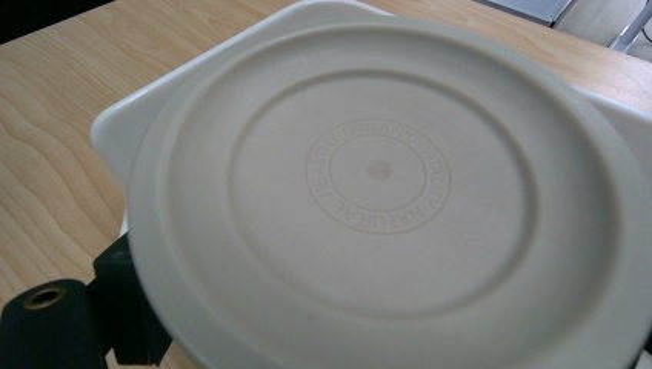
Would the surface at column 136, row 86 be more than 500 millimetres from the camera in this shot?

No

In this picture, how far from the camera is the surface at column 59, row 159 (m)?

0.220 metres

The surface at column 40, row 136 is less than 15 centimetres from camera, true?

No

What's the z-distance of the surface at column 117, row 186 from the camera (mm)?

207 millimetres

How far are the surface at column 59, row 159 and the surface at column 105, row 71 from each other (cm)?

9.6 centimetres

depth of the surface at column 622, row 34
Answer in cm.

125.2 centimetres

